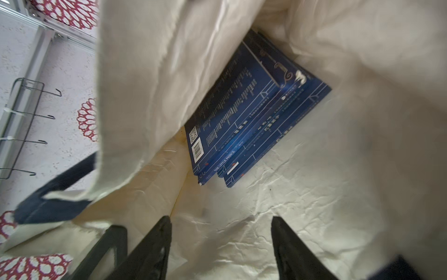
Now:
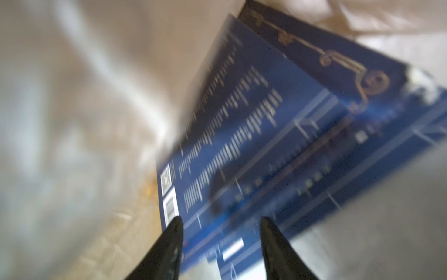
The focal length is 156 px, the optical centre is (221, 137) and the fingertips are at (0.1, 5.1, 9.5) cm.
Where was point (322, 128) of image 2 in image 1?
[270, 95]
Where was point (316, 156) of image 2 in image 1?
[268, 107]
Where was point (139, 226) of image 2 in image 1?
[179, 156]
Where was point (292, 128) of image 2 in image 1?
[258, 95]
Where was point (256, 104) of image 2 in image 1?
[246, 85]
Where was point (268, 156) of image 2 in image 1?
[248, 109]
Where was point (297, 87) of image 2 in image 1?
[262, 77]
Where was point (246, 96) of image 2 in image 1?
[241, 82]
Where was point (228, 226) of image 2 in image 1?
[231, 148]
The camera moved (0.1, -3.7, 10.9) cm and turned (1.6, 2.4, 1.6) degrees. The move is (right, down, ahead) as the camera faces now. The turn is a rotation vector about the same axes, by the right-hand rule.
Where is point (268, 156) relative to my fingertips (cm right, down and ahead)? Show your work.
In image 1: (248, 109)
Lens distortion: small, but non-square pixels can throw off triangulation
Depth by eye ~ 9.8 cm
Right of the camera = (x - centre x) * depth / focal length = (268 - 221) * 9.8 / 156 = 3.0 cm
Down from the camera = (y - centre y) * depth / focal length = (156 - 137) * 9.8 / 156 = 1.2 cm
Offset = (right, down, depth) - fingertips = (3.0, 1.2, 9.8) - (0.1, 5.1, 9.5) = (2.9, -3.9, 0.3) cm
If I closed now, would that point be between the fingertips? no
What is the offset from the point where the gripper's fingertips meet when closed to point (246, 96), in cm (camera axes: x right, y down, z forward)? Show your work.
In image 1: (241, 82)
Lens distortion: small, but non-square pixels can throw off triangulation
Depth by eye ~ 11.3 cm
Right of the camera ~ 1.8 cm
Down from the camera ~ -2.8 cm
Offset = (right, down, depth) - fingertips = (1.8, -2.8, 11.3) - (0.1, 5.1, 9.5) = (1.7, -7.9, 1.8) cm
If I closed now, would that point be between the fingertips? no
